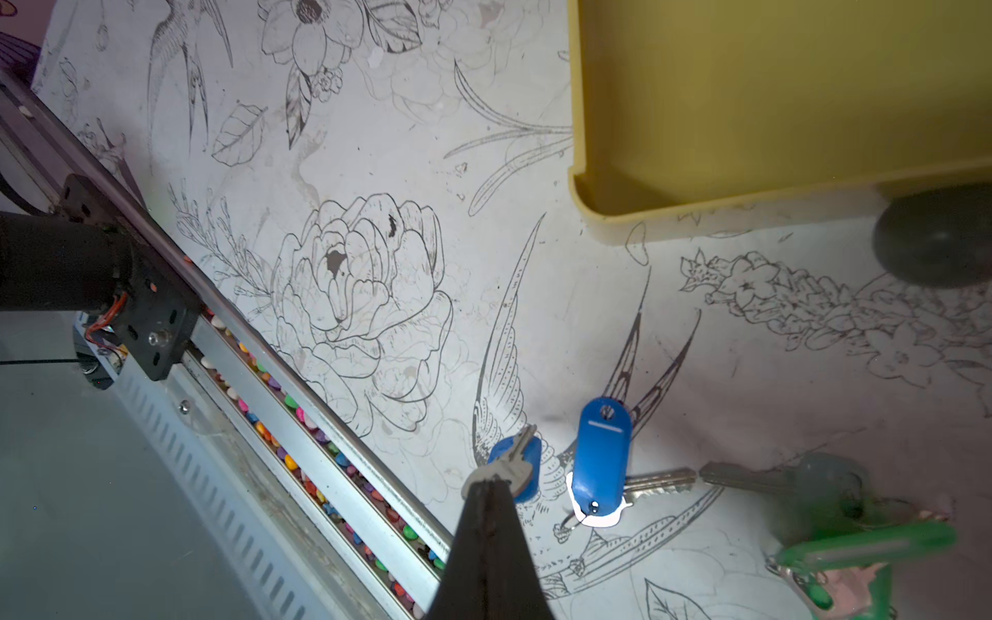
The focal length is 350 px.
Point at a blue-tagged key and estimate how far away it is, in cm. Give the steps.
Position in the image: (597, 476)
Edges: (575, 456), (627, 463)
Size in the image = sqrt((627 - 575)^2 + (463 - 456)^2) = 52 px
True size ≈ 2.2 cm
Depth = focal length * true size / size in the image = 350 * 2.2 / 52 = 14.8 cm
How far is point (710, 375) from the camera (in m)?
0.14
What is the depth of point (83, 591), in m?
0.30
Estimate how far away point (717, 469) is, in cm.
14.3
